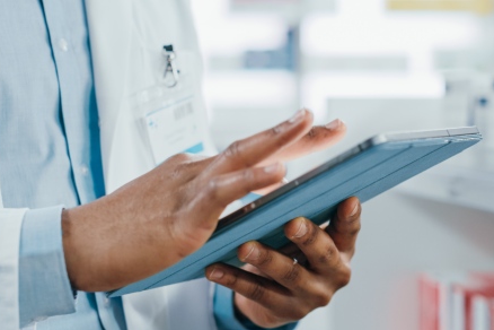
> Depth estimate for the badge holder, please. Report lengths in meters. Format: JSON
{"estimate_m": 1.159}
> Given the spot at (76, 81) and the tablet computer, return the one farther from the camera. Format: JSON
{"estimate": "spot at (76, 81)"}
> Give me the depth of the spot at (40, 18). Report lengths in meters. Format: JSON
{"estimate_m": 1.076}
